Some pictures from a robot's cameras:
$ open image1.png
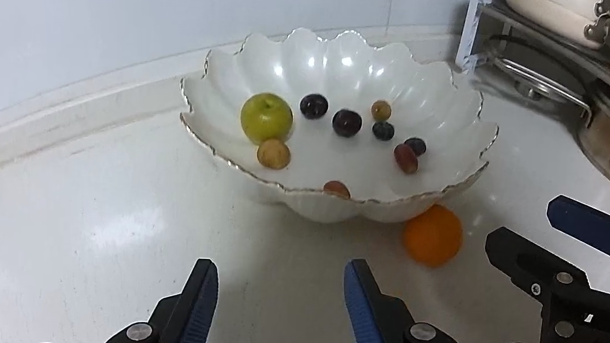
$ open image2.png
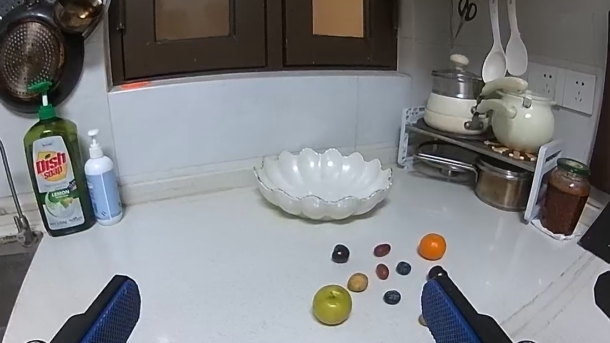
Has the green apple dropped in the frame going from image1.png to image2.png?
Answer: Yes
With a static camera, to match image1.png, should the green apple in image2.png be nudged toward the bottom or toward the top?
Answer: Toward the top
